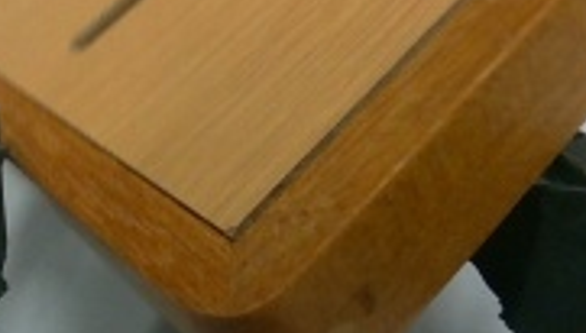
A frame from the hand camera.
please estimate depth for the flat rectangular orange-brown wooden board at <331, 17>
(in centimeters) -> 8.5cm
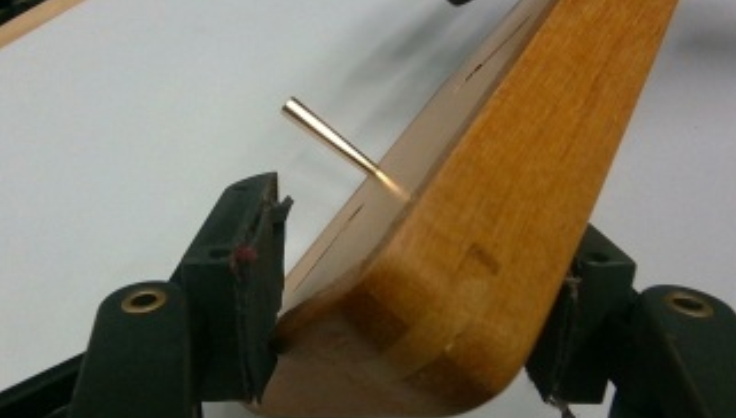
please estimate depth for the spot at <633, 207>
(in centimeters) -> 19.4cm
